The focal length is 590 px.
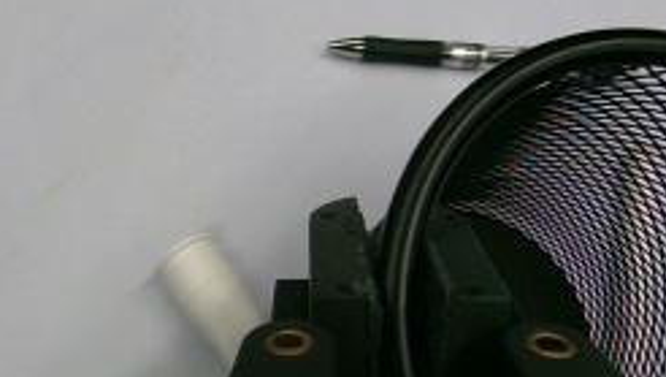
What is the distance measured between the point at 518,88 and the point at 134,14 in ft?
0.774

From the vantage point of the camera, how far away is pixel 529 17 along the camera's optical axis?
11.89 inches

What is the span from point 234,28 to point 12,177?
124 mm

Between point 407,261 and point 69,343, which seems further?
point 69,343

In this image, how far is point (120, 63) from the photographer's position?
0.927 feet

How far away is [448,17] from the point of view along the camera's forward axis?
0.300 metres

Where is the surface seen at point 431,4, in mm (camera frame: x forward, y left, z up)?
(304, -50, 94)

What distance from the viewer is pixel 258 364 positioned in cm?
6.9

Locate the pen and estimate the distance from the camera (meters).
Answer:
(420, 52), 0.281 meters

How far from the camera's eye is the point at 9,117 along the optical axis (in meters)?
0.268

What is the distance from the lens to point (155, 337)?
0.748ft

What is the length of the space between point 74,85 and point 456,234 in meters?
0.233

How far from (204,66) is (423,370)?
228 millimetres

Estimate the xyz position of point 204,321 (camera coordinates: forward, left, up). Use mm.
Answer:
(218, 48, -50)

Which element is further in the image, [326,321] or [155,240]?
[155,240]

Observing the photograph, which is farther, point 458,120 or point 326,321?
point 458,120

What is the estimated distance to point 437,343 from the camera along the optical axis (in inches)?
3.22

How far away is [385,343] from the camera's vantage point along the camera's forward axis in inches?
3.43
